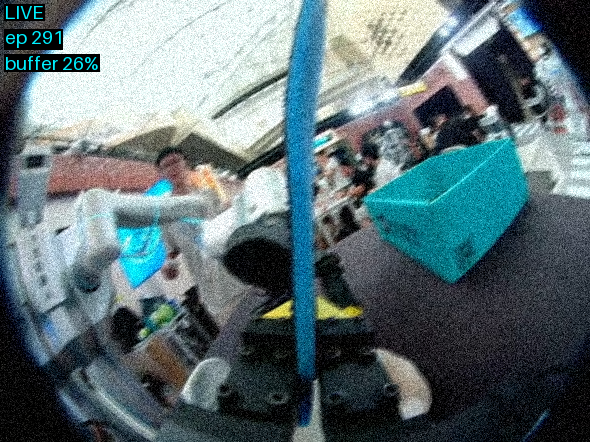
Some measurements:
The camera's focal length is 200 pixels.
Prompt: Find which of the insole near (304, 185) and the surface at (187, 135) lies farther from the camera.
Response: the surface at (187, 135)

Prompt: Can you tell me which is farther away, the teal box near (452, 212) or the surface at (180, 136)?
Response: the surface at (180, 136)

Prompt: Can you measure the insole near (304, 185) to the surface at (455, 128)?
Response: 199.6 cm

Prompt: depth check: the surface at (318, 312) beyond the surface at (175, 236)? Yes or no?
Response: no

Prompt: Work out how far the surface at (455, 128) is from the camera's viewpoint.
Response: 122.5 cm

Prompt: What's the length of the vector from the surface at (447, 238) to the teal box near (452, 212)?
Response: 3.7 cm

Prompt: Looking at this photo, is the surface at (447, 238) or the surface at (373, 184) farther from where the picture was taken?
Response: the surface at (373, 184)

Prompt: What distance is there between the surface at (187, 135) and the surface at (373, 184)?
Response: 483.6 cm

